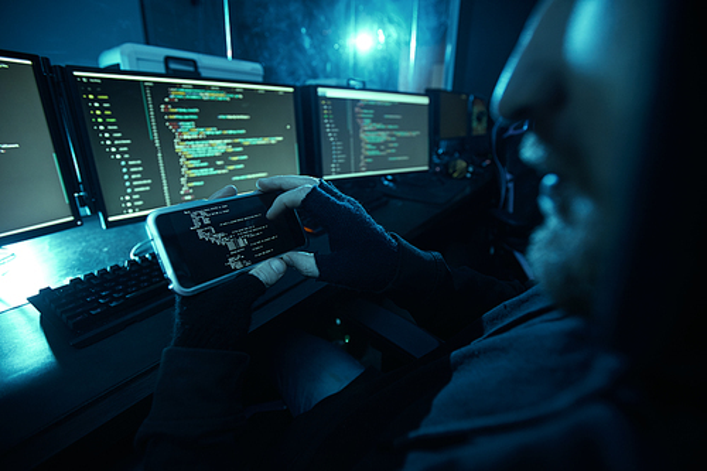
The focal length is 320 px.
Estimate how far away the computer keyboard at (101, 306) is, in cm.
54.7
